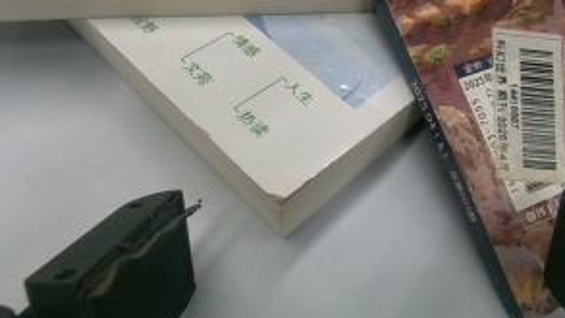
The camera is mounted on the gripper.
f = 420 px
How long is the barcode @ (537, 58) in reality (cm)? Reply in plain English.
In real life, the barcode @ (537, 58) is about 3.2 cm long.
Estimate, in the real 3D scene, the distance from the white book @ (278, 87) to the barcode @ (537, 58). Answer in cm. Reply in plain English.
The actual distance between the white book @ (278, 87) and the barcode @ (537, 58) is close to 6.7 cm.
